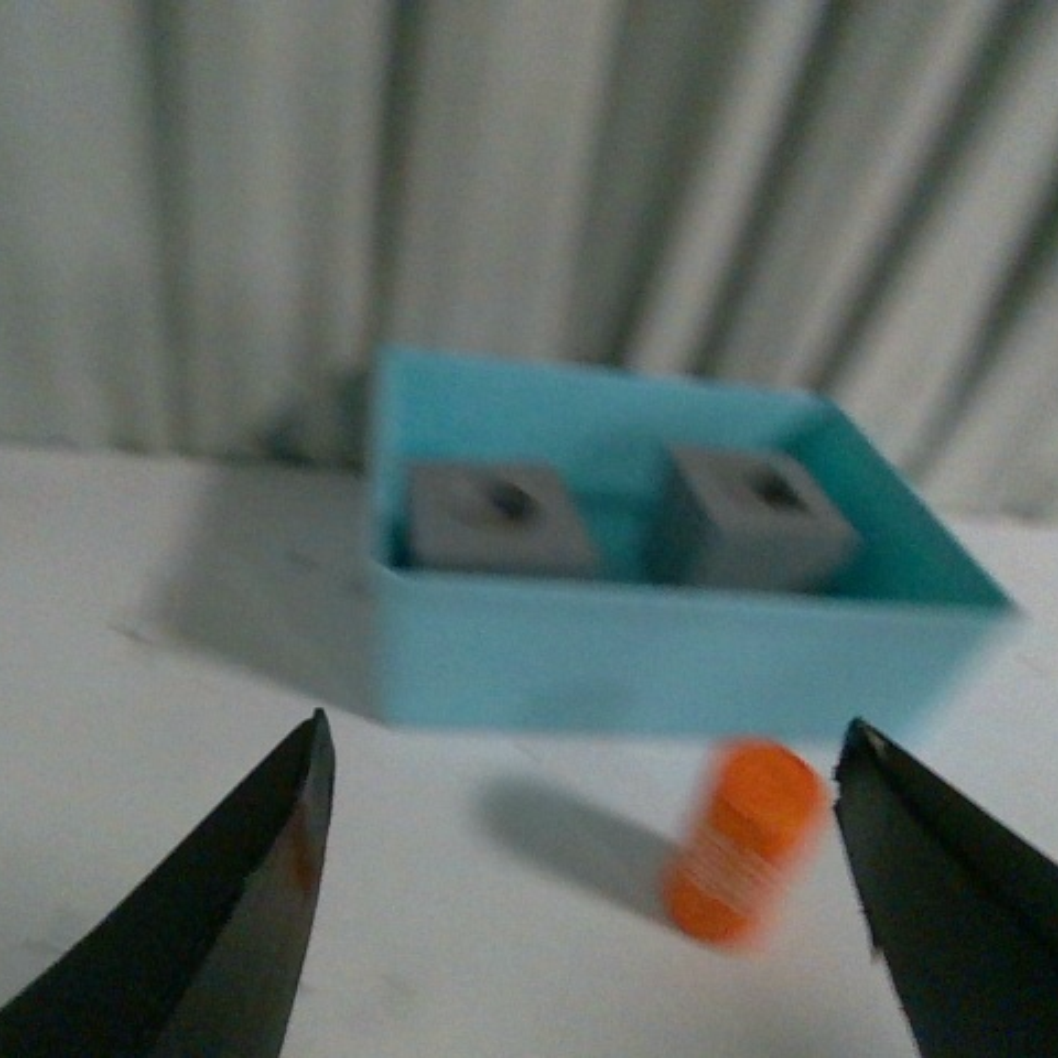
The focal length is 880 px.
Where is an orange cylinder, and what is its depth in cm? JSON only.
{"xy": [759, 821], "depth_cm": 31.8}
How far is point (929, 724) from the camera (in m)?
0.47
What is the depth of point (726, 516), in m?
0.47
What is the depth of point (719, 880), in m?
0.34
